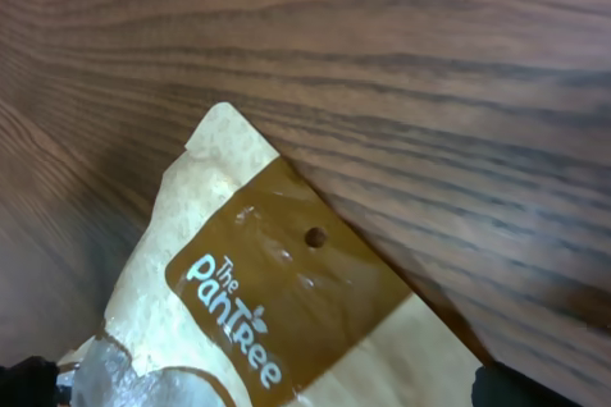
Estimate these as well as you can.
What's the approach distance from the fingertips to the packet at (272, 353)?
4 cm

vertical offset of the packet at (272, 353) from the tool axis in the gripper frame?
down 3 cm

